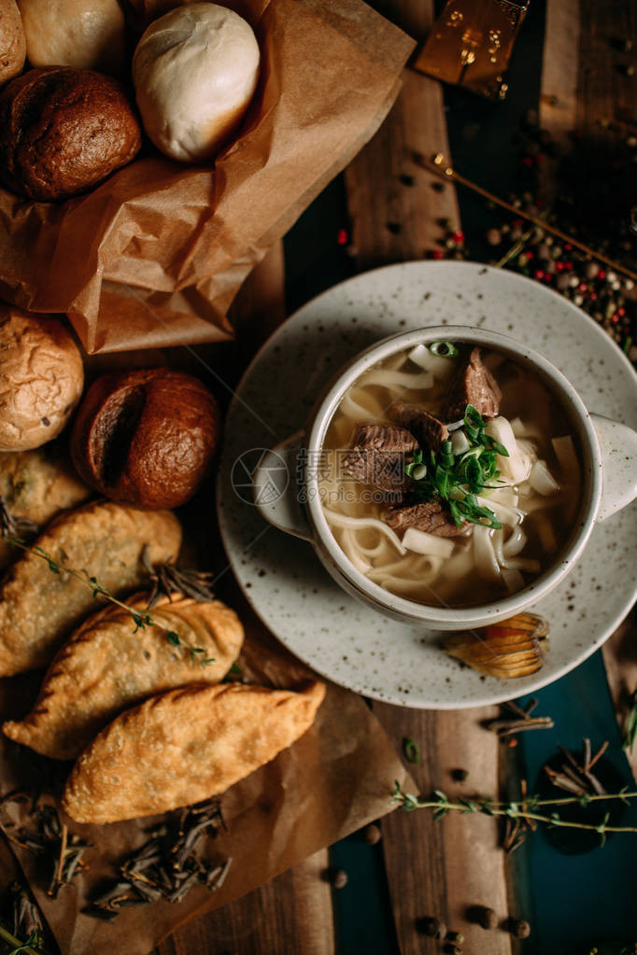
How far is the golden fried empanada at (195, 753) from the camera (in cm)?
70.4
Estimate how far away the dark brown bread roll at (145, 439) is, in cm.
70.4
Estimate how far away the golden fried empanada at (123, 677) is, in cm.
71.2
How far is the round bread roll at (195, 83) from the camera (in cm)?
67.7
